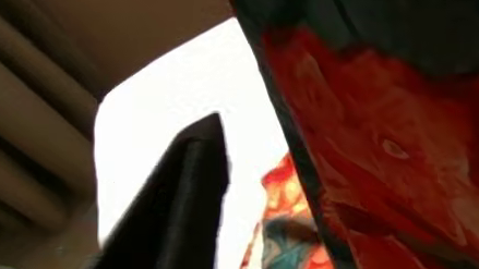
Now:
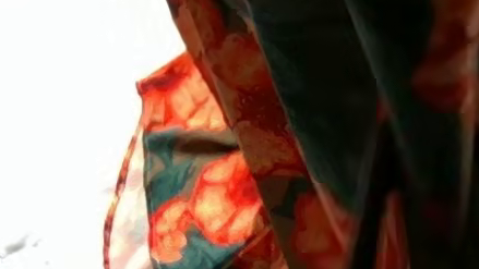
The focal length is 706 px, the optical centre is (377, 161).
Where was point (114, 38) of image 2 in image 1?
[251, 128]
